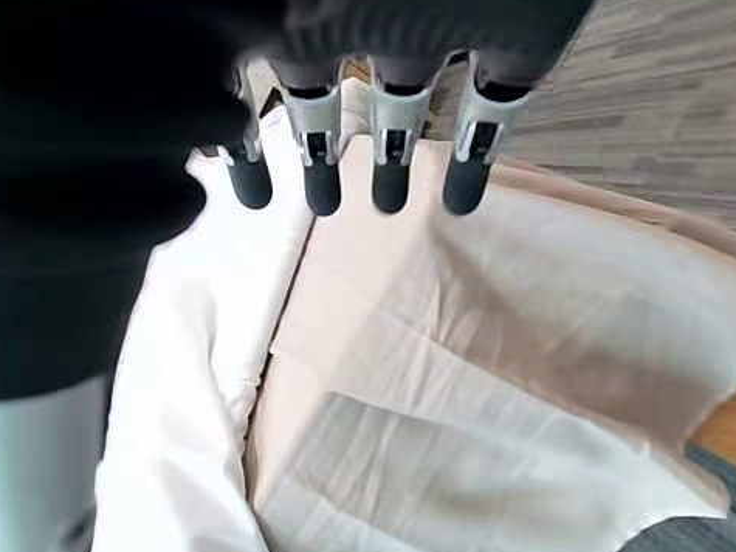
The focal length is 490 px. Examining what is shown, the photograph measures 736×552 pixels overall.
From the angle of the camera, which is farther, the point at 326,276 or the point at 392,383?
the point at 326,276

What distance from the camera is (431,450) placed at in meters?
0.432

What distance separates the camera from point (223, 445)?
1.117ft

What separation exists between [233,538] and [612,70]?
0.986 m

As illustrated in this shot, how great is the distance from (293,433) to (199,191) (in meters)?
0.384

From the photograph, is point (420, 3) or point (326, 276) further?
point (326, 276)

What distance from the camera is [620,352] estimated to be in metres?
0.454

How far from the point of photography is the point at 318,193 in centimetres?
16.5

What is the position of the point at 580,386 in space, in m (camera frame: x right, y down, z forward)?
(0.187, 0.099, 0.449)

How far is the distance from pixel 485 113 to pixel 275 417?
375 mm

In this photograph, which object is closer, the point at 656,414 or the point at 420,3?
the point at 420,3

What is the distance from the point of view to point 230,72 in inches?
2.45

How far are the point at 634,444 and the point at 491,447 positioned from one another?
11.7cm

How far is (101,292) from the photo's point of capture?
5.9 centimetres

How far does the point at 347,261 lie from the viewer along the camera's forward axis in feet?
1.593

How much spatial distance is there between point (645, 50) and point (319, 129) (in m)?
0.980

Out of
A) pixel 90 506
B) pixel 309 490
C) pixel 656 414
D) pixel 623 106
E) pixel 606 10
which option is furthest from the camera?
pixel 606 10

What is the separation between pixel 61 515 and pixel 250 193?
111mm

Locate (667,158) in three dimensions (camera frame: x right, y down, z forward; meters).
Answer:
(0.460, -0.180, 0.801)

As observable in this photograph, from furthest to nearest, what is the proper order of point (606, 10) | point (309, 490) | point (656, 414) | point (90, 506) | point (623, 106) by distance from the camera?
1. point (606, 10)
2. point (623, 106)
3. point (656, 414)
4. point (309, 490)
5. point (90, 506)

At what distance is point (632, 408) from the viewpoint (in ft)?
1.486

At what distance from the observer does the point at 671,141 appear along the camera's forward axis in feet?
2.652

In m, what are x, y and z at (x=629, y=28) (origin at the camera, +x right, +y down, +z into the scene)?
(0.479, -0.455, 0.955)
